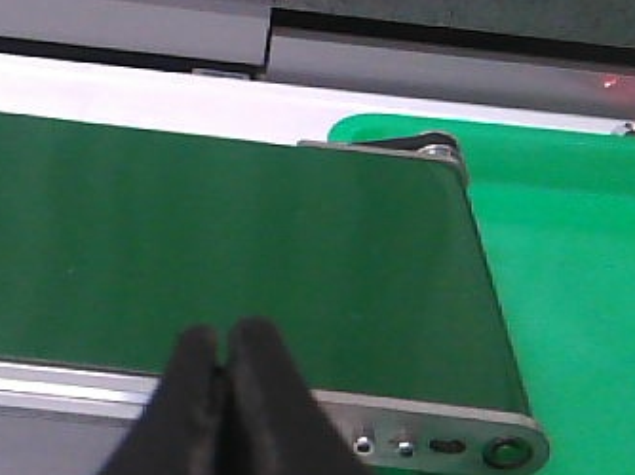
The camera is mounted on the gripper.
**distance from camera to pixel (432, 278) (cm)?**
37.0 centimetres.

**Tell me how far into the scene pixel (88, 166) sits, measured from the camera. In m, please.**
0.392 metres.

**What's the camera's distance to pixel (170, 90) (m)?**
0.587 metres.

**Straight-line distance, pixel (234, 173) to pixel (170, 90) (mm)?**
201 millimetres.

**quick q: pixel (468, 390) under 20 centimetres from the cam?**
No.

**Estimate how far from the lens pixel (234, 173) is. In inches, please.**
16.0 inches.

